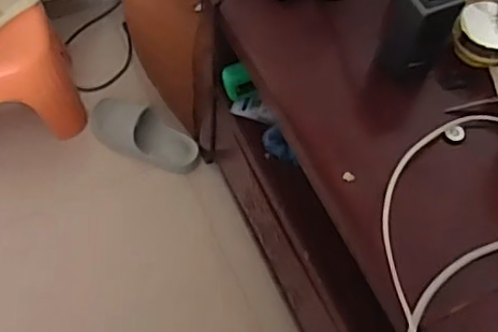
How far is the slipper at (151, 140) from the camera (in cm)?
124.8
